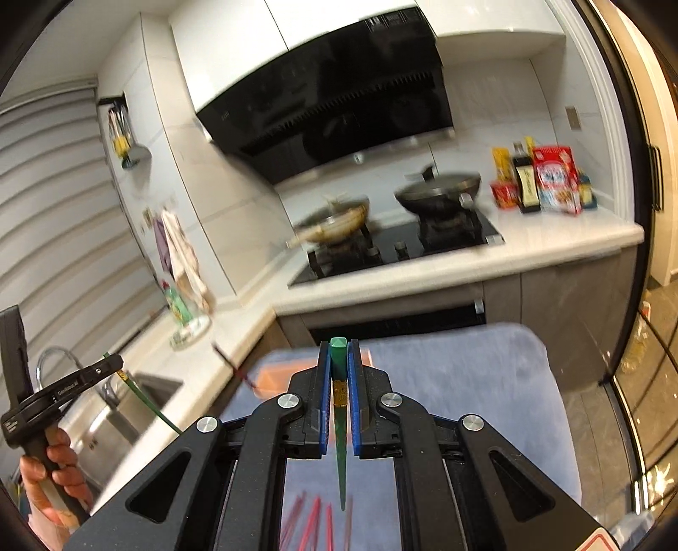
camera to the point at (x=153, y=116) distance pls
62.9 cm.

camera to the point at (x=220, y=431) distance pls
6.3 cm.

camera to the point at (x=260, y=368) distance pls
66.4 cm.

camera to the point at (x=437, y=347) distance pls
51.6 cm.

camera to the point at (x=469, y=263) distance pls
64.6 cm.

